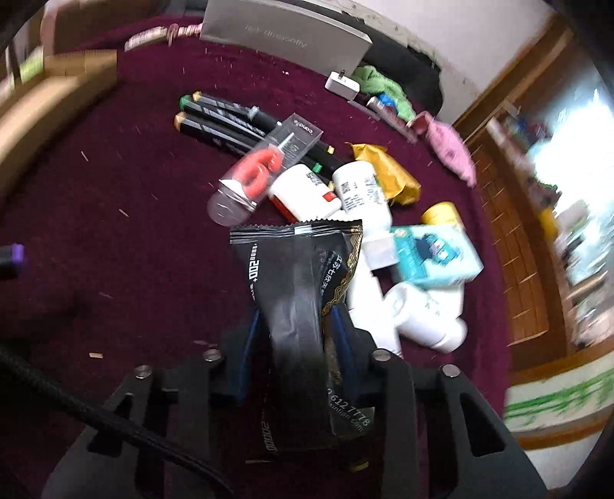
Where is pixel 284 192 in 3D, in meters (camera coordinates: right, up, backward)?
(-0.007, 0.038, -0.145)

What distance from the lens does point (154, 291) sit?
11.3 cm

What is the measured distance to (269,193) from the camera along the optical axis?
0.150 m

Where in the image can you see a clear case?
[261, 172]

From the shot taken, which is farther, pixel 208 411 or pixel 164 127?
pixel 164 127

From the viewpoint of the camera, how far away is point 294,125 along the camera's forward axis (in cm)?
16.5

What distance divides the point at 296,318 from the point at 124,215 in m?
0.123

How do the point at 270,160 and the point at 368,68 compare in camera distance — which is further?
the point at 368,68

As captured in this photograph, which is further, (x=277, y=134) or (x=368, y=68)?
(x=368, y=68)

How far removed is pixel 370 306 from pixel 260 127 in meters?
0.160

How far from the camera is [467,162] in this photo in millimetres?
330

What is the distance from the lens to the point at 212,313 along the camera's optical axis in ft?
0.396

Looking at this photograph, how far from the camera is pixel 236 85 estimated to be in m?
0.221

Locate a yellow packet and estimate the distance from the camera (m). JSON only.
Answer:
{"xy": [387, 172], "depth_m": 0.199}

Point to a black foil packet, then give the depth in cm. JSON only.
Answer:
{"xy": [299, 269], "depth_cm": 10.8}

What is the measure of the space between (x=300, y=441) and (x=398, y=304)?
106mm

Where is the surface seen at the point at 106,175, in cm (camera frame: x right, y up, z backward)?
(-13.8, 5.7, -12.5)

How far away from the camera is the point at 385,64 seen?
0.938m

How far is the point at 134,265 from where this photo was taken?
0.373 feet

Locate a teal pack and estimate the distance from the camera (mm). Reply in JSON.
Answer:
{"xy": [434, 256], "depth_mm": 159}

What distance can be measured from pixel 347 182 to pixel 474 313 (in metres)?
0.204
